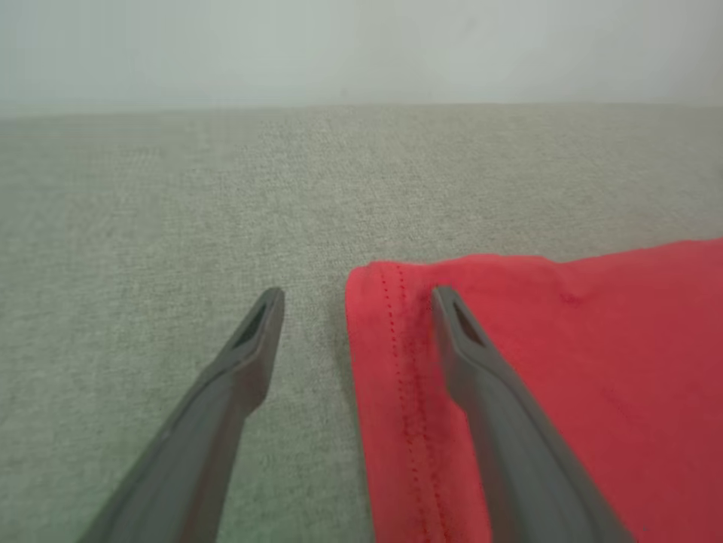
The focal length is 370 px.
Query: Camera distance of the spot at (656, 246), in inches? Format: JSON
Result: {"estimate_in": 7.2}
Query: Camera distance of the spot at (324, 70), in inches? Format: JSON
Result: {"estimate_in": 14.2}
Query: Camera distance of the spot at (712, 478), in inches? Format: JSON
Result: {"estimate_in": 4.2}
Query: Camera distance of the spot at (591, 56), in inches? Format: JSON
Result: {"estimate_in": 16.9}
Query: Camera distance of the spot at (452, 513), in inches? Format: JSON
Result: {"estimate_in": 3.7}
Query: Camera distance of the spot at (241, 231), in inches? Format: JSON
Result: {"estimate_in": 6.0}
